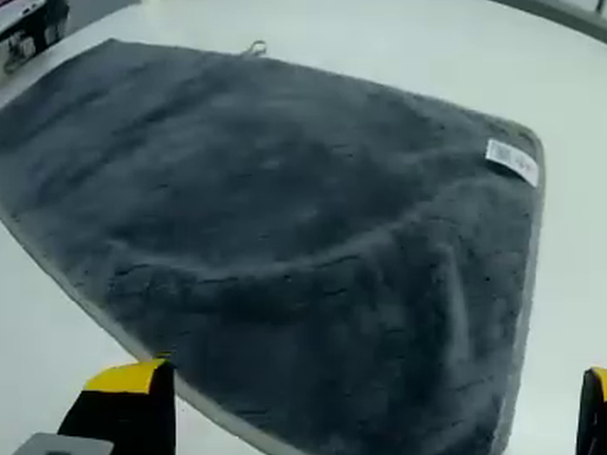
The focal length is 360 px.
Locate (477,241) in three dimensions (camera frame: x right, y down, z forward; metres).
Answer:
(0.110, 0.010, 0.208)

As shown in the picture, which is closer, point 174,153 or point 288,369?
point 288,369

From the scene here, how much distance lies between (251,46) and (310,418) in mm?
456

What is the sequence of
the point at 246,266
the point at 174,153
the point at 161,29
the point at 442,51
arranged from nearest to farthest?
the point at 246,266
the point at 174,153
the point at 442,51
the point at 161,29

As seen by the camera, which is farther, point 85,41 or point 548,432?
point 85,41

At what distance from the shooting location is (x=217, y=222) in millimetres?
235

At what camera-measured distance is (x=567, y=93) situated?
36.8cm

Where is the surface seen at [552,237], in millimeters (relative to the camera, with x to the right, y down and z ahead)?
(177, 10, 212)

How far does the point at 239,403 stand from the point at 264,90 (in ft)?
0.964

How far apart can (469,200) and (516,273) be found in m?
0.064

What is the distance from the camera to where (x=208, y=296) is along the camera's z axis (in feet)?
0.648

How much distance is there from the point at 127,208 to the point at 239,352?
0.474 feet

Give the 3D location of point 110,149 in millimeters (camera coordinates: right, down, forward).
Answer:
(-185, -69, 298)

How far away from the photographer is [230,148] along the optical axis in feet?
0.941

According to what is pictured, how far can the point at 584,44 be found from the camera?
56.3cm

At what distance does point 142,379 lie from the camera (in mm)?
91

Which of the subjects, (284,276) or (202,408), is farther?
(284,276)

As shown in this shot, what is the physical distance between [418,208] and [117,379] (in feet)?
0.660

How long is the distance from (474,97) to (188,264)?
13.21 inches

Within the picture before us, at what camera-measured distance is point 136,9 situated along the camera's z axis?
719mm

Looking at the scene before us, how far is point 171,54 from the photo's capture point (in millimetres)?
437

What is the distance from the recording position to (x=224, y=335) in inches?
7.17

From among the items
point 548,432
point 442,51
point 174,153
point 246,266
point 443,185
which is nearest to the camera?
point 548,432
